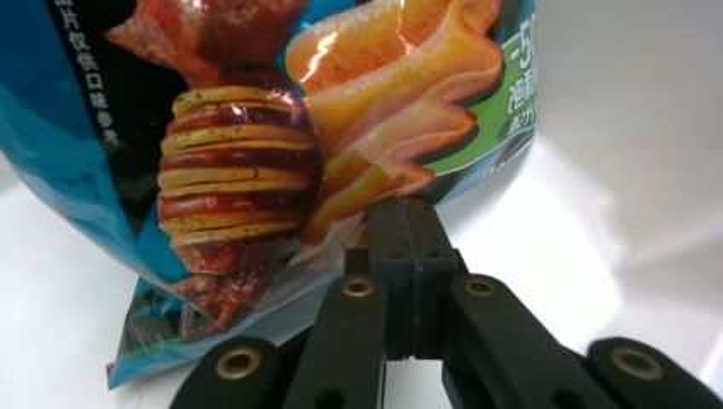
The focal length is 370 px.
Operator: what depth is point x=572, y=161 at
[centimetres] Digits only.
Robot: 15.9
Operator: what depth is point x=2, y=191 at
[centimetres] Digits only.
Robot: 13.5
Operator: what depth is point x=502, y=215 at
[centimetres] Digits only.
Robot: 15.2
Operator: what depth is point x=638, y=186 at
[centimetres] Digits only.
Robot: 14.0
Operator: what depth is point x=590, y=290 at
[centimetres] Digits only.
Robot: 14.2
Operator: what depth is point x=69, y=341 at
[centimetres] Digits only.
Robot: 11.7
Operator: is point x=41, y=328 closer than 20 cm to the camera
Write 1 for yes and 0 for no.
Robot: 1
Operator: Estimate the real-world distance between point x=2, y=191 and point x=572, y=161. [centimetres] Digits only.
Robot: 22.5
